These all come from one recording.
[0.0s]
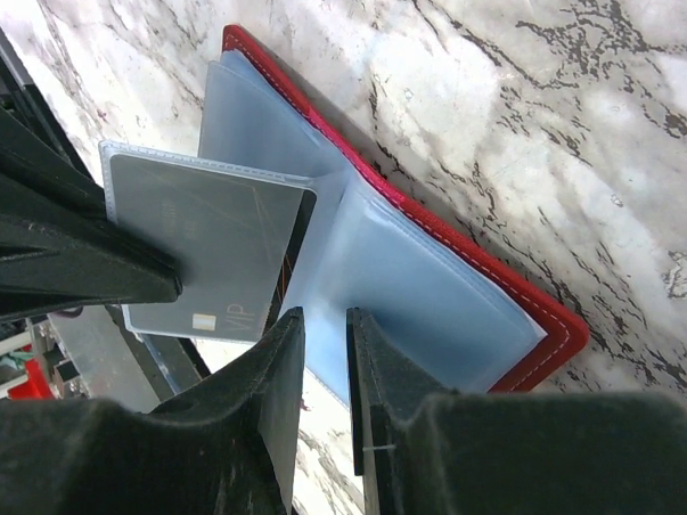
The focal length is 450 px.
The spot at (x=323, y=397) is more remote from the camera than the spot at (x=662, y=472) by 18.6 cm.
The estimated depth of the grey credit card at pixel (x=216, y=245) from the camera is 14.1 cm.
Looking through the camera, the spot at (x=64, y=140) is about 37.8 cm away.
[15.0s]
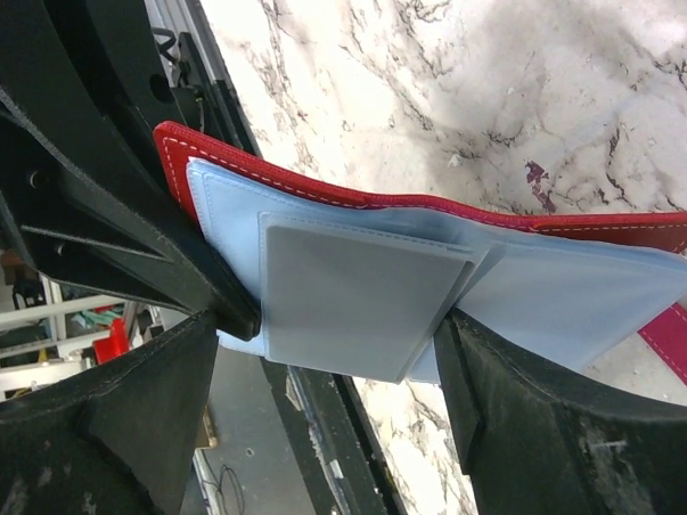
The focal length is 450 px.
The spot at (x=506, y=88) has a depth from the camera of 20.4 cm.
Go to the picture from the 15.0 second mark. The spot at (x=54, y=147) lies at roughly 11.2 cm from the camera.
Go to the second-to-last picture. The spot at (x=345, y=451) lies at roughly 21.9 cm from the camera.
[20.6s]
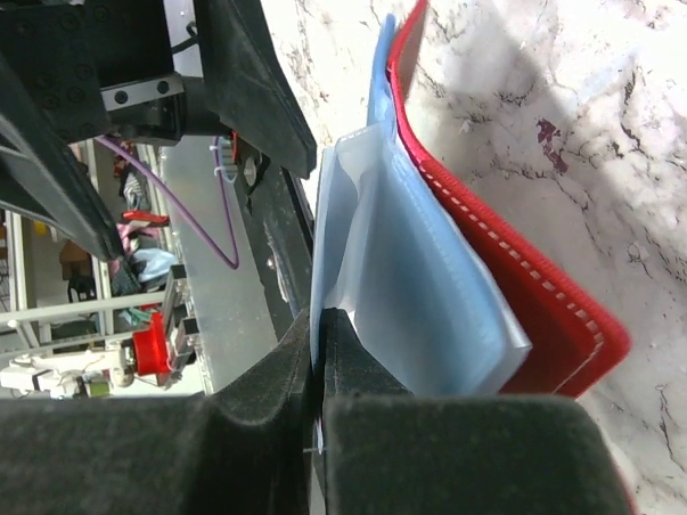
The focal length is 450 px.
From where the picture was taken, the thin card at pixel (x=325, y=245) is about 13.2 cm away.
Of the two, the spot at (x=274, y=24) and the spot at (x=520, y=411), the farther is the spot at (x=274, y=24).
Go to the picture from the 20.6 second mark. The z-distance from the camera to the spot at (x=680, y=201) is 14.7 cm.
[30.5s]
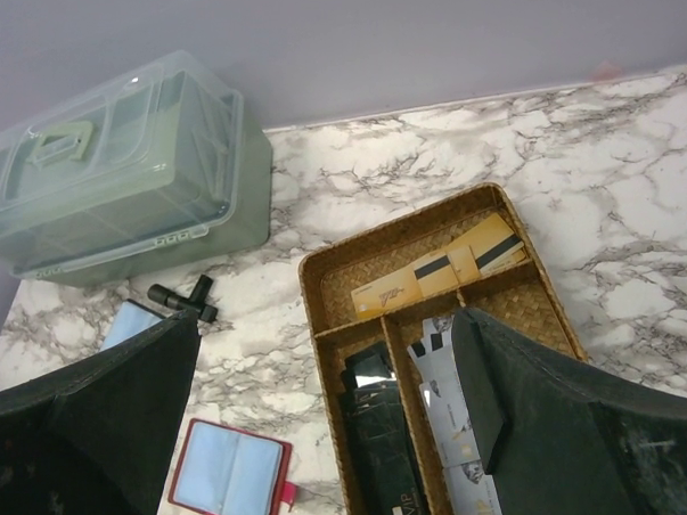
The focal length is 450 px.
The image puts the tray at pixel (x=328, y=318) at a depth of 56.4 cm.
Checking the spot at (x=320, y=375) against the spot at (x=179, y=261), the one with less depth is the spot at (x=320, y=375).
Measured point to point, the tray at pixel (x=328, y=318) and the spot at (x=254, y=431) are 16.9 cm apart.
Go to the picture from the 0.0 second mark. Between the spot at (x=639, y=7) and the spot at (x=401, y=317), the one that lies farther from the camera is the spot at (x=401, y=317).
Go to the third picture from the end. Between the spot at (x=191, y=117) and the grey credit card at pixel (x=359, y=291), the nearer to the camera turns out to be the grey credit card at pixel (x=359, y=291).
